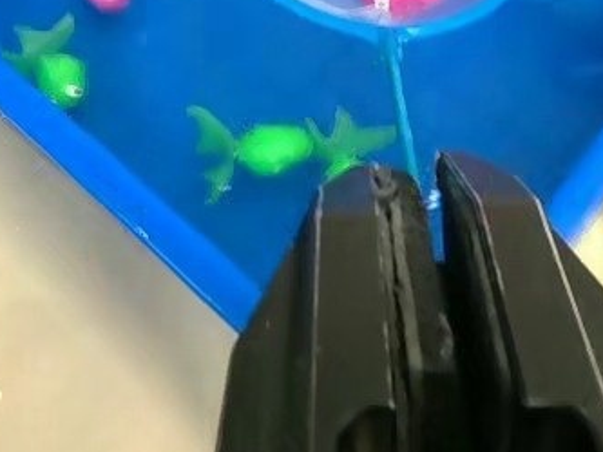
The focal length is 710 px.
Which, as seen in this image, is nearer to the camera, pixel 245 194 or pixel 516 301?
pixel 516 301

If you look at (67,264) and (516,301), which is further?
(67,264)

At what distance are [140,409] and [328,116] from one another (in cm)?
10.8

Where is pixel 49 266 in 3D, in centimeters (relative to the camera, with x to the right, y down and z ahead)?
(-8.1, 1.2, 24.3)

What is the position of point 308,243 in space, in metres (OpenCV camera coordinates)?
(0.001, 0.002, 0.071)

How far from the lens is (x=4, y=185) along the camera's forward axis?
0.26 m

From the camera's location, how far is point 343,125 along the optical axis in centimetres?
23.4

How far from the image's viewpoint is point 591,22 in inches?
9.48

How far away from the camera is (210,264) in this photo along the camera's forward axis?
0.17 meters

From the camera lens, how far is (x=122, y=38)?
0.26 meters

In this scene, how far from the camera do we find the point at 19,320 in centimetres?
23.7

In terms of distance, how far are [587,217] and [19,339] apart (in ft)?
0.57

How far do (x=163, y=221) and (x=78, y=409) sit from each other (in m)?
0.08

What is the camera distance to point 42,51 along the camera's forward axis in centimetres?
25.7

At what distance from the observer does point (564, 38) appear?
24.7 centimetres

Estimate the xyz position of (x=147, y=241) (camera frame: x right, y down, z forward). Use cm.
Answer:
(-3.5, 0.3, 17.1)

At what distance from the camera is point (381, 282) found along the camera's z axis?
65 millimetres

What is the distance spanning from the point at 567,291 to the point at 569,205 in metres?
0.12

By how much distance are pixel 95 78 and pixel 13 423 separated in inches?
4.54

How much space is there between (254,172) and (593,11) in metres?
0.13
